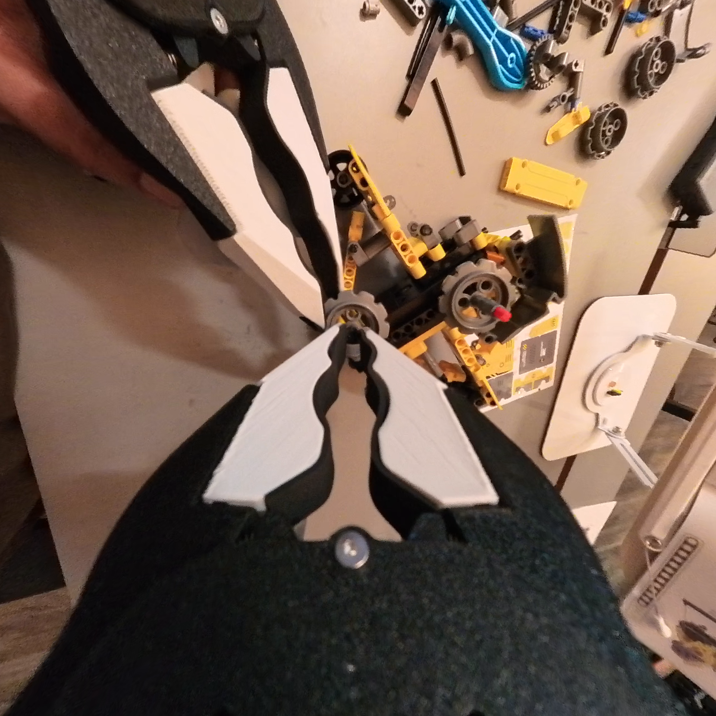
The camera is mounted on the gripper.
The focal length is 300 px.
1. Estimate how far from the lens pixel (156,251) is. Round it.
19 centimeters.
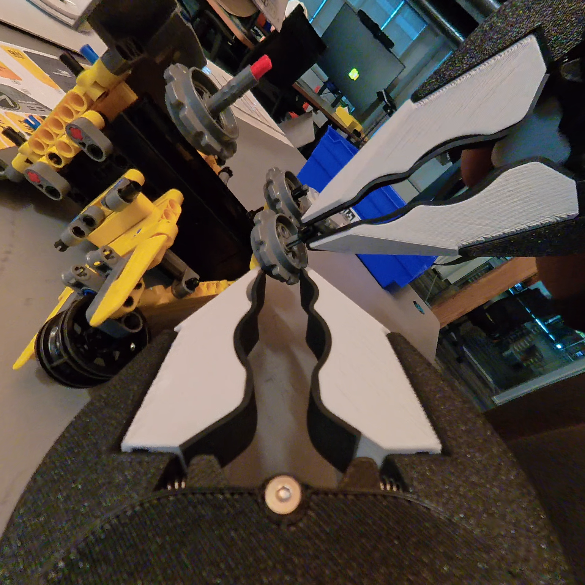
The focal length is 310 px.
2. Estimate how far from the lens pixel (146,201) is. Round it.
13 centimeters.
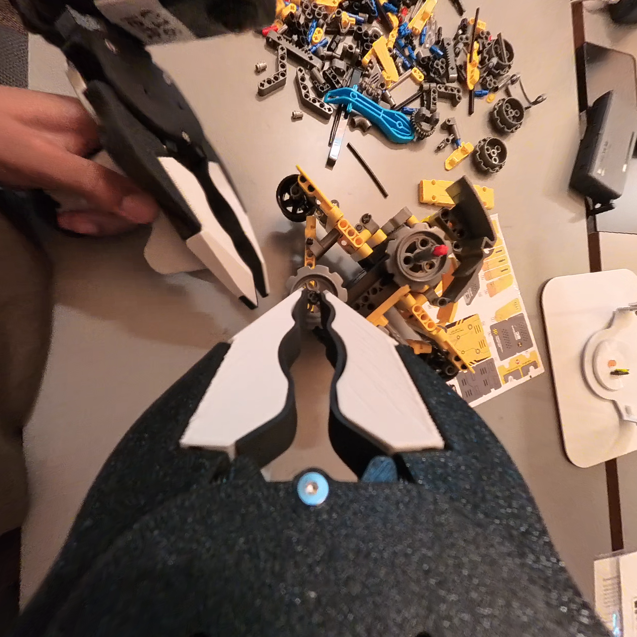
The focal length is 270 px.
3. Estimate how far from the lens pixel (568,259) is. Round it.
33 centimeters.
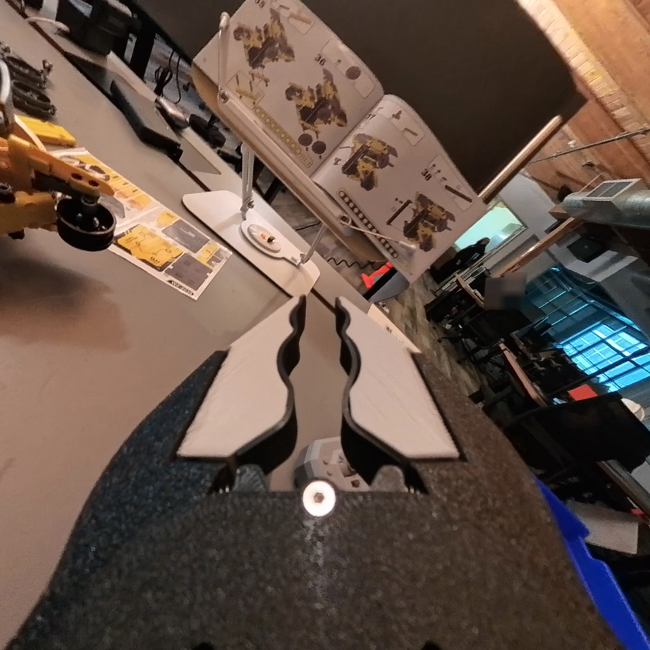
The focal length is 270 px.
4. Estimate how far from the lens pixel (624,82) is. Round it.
287 centimeters.
